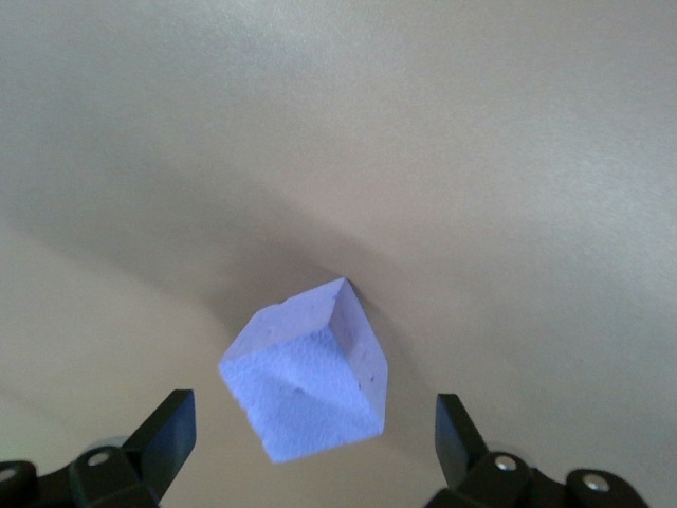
Question: Which horizontal and vertical shift centers the end effector on the purple-blue block (mm)?
Answer: left: 6 millimetres, then up: 13 millimetres

Question: How much does the wrist need to advance for the fingertips to be even with the purple-blue block (mm)?
Answer: approximately 17 millimetres

